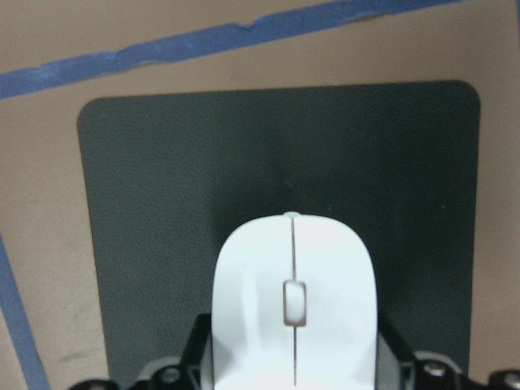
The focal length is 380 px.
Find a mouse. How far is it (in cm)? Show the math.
Location: (295, 301)
Endpoints: (212, 301), (376, 301)
Size in the image = 376 - 212 = 164 px
Physical size: about 5.7 cm
Distance from the camera = focal length * physical size / size in the image = 380 * 5.7 / 164 = 13.2 cm
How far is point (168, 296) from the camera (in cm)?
16.6
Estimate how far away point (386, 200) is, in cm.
16.1
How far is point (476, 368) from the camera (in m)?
0.174
